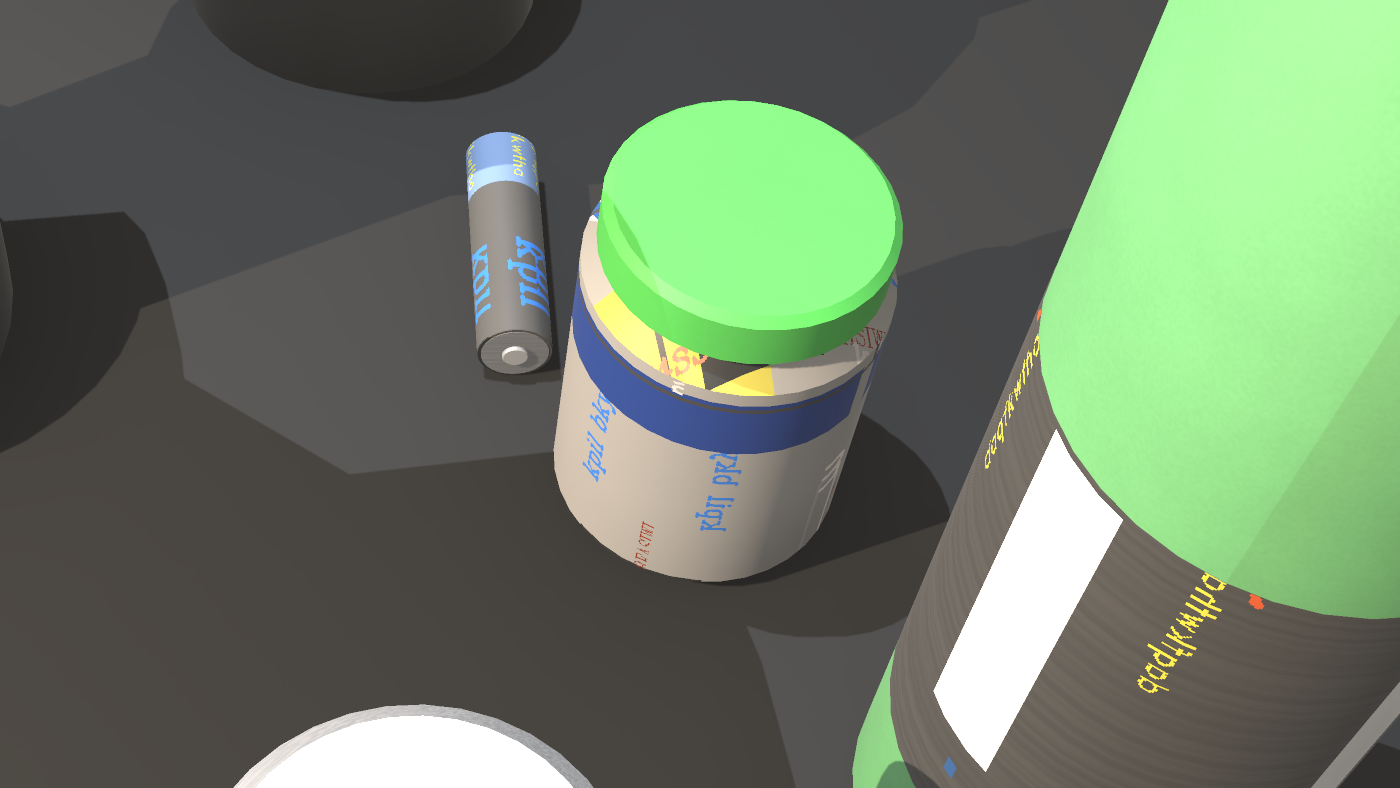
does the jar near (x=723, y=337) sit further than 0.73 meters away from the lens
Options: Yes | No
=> No
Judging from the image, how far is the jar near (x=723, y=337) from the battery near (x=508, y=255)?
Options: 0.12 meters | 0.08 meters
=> 0.12 meters
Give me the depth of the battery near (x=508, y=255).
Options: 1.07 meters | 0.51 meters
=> 0.51 meters
